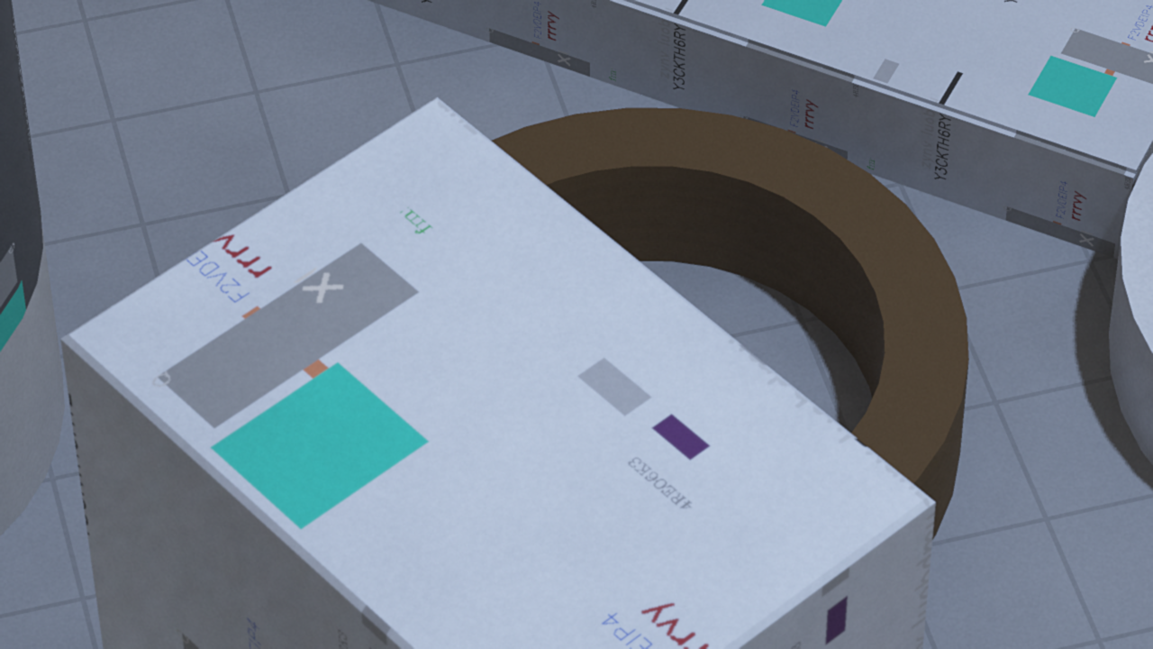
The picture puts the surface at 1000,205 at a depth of 790 mm.
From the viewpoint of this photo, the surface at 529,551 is 544 mm away.
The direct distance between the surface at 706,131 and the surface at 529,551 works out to 239 mm.
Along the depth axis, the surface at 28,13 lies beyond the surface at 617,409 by 268 mm.
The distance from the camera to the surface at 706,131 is 773 mm.
